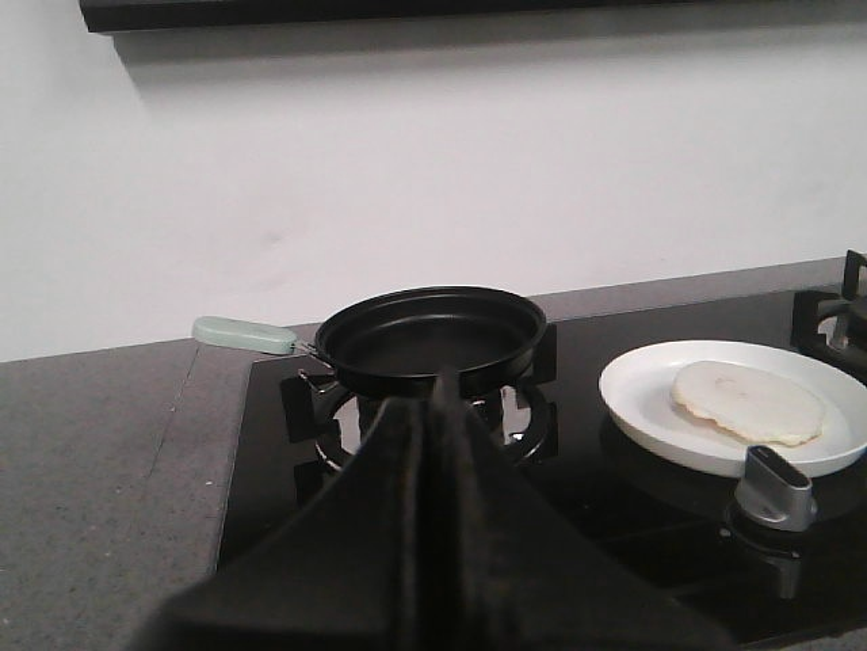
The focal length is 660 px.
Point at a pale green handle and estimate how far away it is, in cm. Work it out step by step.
Location: (230, 332)
Edge pixels: (192, 327), (301, 344)
Apparent span = √((301 - 192)² + (344 - 327)²) = 110 px
True span ≈ 6.9 cm
Distance = focal length · true span / apparent span = 660 · 6.9 / 110 = 41.4 cm
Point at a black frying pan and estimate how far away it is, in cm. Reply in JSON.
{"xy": [386, 345], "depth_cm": 52.3}
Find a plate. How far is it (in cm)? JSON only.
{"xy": [637, 380], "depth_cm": 53.0}
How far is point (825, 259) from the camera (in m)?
0.862
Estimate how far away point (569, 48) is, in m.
0.706
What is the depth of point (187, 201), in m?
0.688
